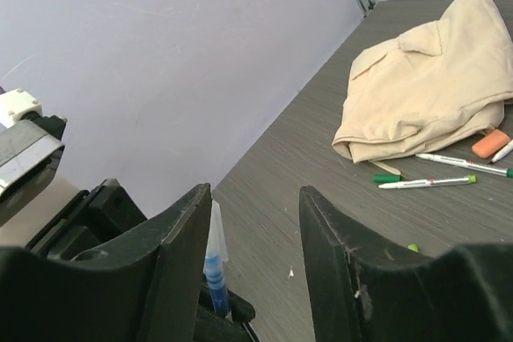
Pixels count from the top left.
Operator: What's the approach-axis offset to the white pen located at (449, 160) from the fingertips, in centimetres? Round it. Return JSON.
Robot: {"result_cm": 21}
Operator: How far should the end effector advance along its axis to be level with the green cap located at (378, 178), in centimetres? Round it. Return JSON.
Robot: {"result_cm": 22}
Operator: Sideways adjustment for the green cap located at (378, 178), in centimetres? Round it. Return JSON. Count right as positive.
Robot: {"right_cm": 18}
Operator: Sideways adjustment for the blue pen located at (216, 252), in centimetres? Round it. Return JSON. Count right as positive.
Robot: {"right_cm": -2}
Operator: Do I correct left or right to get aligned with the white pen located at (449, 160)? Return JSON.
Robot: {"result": "right"}
